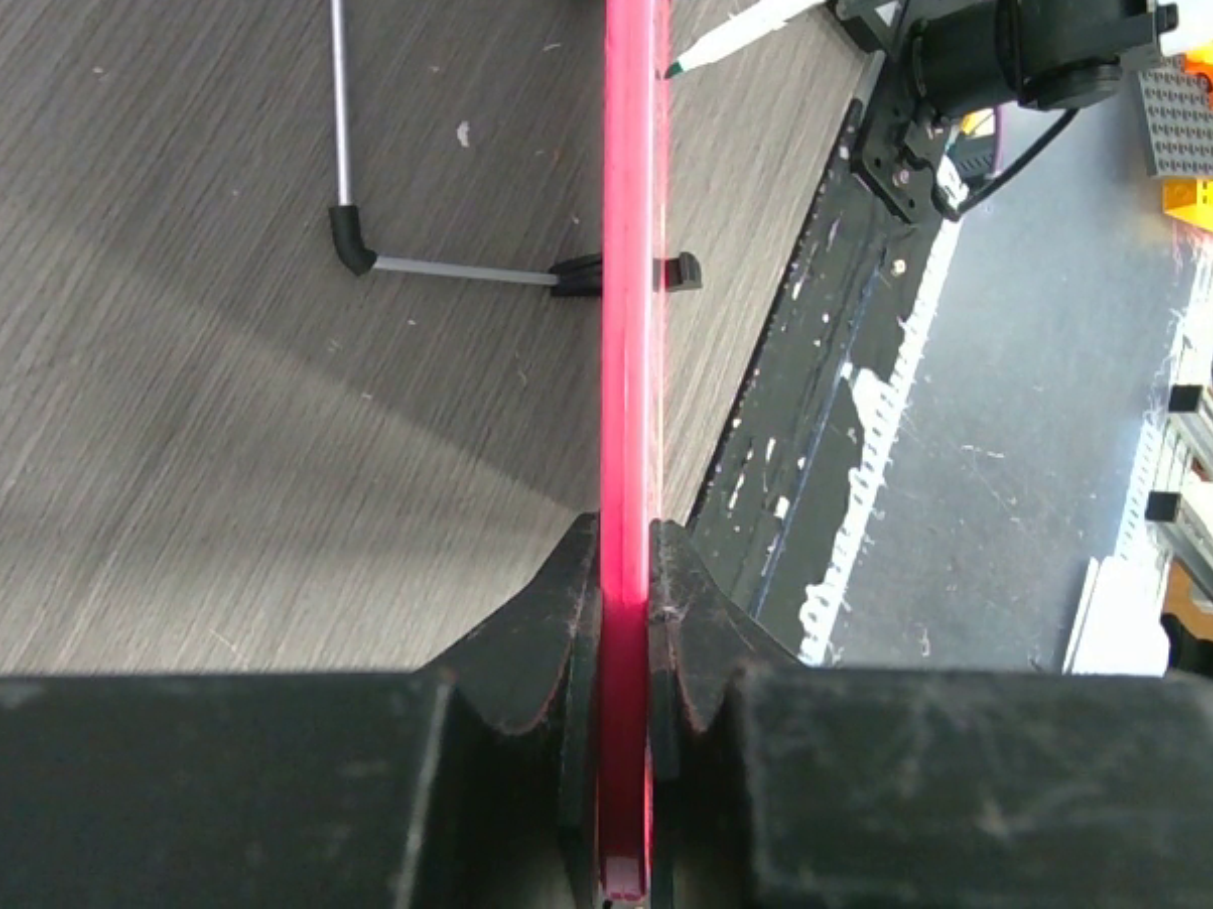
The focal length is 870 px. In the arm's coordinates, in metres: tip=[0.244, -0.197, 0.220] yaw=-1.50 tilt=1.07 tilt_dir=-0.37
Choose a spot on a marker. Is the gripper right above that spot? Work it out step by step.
Marker: at (782, 1)
Going straight down, the gripper lands at: (275, 499)
Offset right in the picture ≈ 0.092 m
Offset up in the picture ≈ 0.145 m
Picture right, in the arm's axes = (cos(yaw), sin(yaw)) = (cos(-1.50), sin(-1.50)) = (0.071, -0.997)
Picture up, in the arm's axes = (-sin(yaw), cos(yaw)) = (0.997, 0.071)
Move = offset right × picture right + offset up × picture up = 0.092 × (0.071, -0.997) + 0.145 × (0.997, 0.071) = (0.151, -0.081) m
New position = tip + move = (0.244, -0.197) + (0.151, -0.081) = (0.395, -0.278) m
Length of the move = √(0.151² + (-0.081)²) = 0.171 m
Lined up (within 0.02 m)? 0.171 ≥ 0.02, so no
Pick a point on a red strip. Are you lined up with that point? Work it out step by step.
Red strip: at (633, 174)
Going straight down, the gripper lands at: (275, 499)
Offset right in the picture ≈ -0.027 m, after correcting for the viewing angle (in raw pixels, the point is right of the landing spot)
Offset up in the picture ≈ 0.047 m
Picture right, in the arm's axes = (cos(yaw), sin(yaw)) = (cos(-1.50), sin(-1.50)) = (0.071, -0.997)
Picture up, in the arm's axes = (-sin(yaw), cos(yaw)) = (0.997, 0.071)
Move = offset right × picture right + offset up × picture up = -0.027 × (0.071, -0.997) + 0.047 × (0.997, 0.071) = (0.045, 0.030) m
New position = tip + move = (0.244, -0.197) + (0.045, 0.030) = (0.289, -0.167) m
Length of the move = √(0.045² + 0.030²) = 0.054 m
Lined up (within 0.02 m)? 0.054 ≥ 0.02, so no
